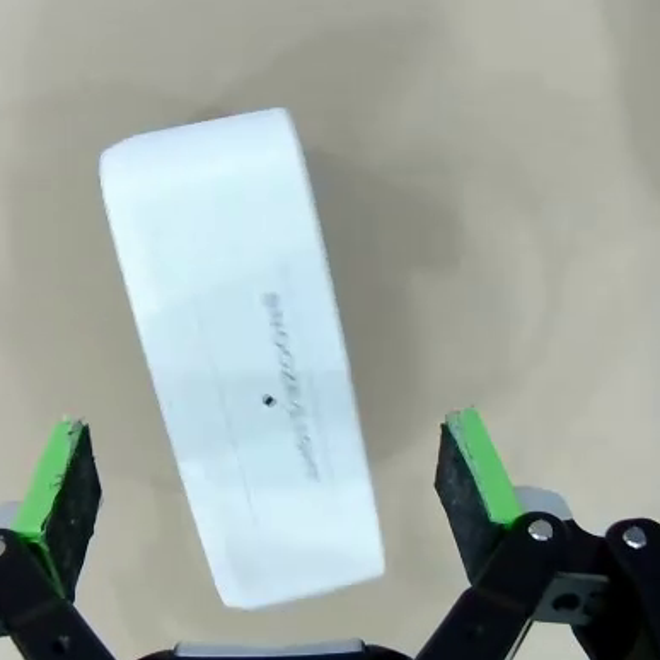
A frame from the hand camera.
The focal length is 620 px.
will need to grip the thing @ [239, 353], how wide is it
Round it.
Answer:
Roughly 0.05 m
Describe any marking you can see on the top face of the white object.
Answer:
It has a small dark dot and a line of faint grey lettering running along its length.
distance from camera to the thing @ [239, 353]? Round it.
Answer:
Roughly 0.14 m
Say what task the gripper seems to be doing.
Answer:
Reaching to pick up an object
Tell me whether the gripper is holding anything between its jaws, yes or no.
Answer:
No, the jaws are open and not gripping anything.
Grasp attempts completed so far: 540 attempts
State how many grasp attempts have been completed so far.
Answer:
So far, 540 attempts have been completed.
